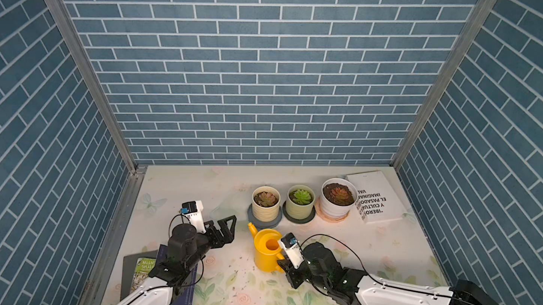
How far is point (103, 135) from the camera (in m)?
1.050
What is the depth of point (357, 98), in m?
1.012
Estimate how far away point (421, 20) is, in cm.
81.9
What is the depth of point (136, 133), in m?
1.138
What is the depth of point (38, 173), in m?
0.722
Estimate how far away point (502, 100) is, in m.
0.736
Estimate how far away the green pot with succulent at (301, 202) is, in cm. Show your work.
Actual size ~ 13.5 cm
Opposite edges: (301, 184), (301, 220)
Size in pixels = 220 - 184 = 36 px
Focal length ~ 280 px
Depth = focal length * actual size / size in pixels = 280 * 13.5 / 36 = 105.0 cm
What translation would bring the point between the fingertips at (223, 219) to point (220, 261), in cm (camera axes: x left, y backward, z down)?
2.5, -11.1, 15.6
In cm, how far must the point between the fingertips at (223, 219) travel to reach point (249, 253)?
19.6
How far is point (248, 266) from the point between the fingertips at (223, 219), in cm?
21.1
